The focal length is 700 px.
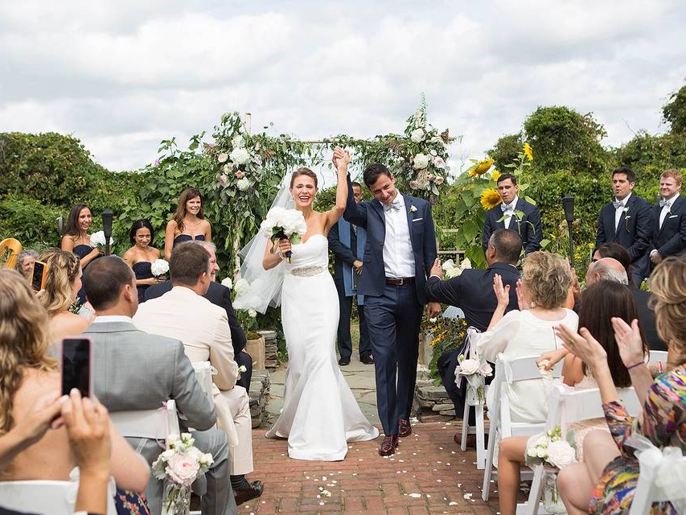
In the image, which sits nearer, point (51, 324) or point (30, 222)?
point (51, 324)

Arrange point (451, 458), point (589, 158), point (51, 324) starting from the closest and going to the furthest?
point (51, 324) < point (451, 458) < point (589, 158)

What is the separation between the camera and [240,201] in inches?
340

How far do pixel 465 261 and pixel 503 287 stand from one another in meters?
1.31

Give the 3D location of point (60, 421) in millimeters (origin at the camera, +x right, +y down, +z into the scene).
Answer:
(-659, 382, 1622)

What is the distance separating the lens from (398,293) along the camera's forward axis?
18.8 feet

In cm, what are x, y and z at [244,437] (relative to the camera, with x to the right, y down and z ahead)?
(-63, 116, 450)

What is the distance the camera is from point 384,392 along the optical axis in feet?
18.2

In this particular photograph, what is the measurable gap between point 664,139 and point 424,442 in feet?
59.0

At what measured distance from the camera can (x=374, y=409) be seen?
7.11 metres

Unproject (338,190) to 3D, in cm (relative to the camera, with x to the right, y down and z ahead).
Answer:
(-3, -55, 573)

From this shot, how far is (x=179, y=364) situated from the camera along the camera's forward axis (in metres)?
3.01

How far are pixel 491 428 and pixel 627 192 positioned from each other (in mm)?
5016

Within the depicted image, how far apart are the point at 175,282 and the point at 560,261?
2219 mm

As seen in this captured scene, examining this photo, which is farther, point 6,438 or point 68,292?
point 68,292

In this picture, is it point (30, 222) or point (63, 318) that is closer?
point (63, 318)

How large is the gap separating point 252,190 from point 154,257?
1.44 m

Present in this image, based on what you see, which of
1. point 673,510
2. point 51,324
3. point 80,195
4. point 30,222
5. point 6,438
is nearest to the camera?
point 6,438

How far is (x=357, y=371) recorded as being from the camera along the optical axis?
883 centimetres

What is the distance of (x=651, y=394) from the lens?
2235 mm

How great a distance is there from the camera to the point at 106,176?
51.8 feet

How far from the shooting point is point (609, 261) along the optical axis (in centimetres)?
452

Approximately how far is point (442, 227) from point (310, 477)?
8179 mm
